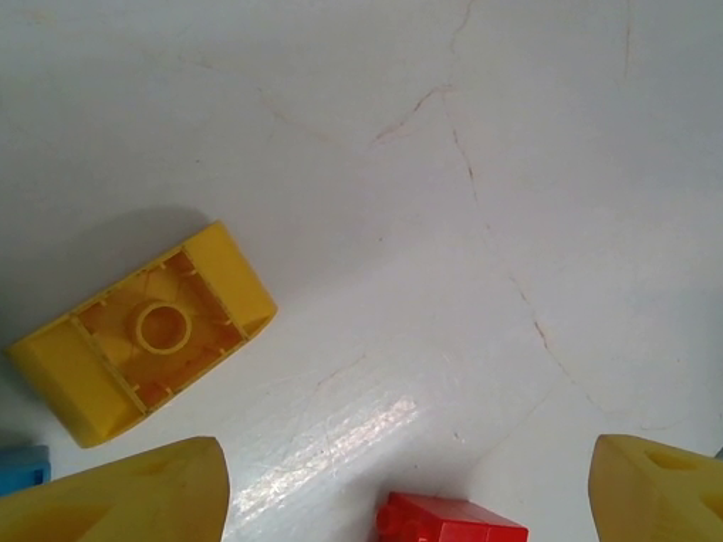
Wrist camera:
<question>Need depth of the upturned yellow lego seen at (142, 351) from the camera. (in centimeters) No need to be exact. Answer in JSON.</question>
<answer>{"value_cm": 14}</answer>
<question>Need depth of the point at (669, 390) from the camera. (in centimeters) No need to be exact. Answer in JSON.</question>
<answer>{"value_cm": 28}</answer>
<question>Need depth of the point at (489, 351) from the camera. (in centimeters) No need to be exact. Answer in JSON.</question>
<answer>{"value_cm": 22}</answer>
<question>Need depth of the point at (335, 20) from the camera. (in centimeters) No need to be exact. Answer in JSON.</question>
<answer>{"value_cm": 20}</answer>
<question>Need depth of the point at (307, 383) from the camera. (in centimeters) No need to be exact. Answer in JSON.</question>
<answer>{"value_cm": 19}</answer>
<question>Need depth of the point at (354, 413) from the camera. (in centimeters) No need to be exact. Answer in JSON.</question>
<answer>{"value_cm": 19}</answer>
